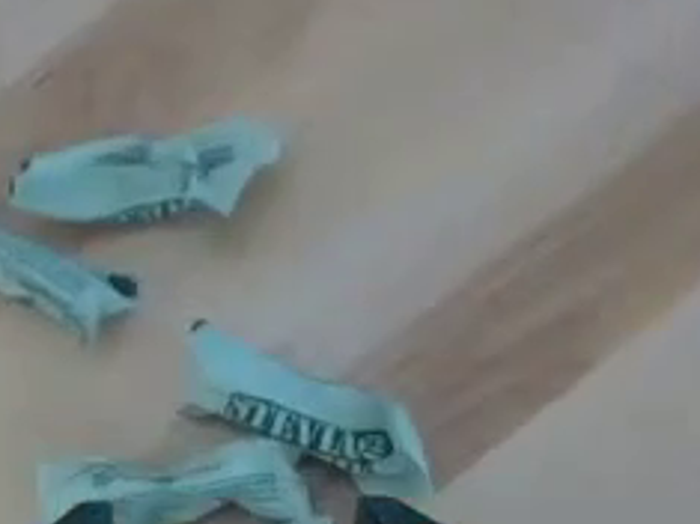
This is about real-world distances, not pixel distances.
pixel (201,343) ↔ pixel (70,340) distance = 33 mm
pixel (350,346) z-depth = 201 mm
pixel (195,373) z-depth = 191 mm
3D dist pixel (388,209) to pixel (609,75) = 52 mm
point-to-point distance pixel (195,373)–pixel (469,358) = 55 mm
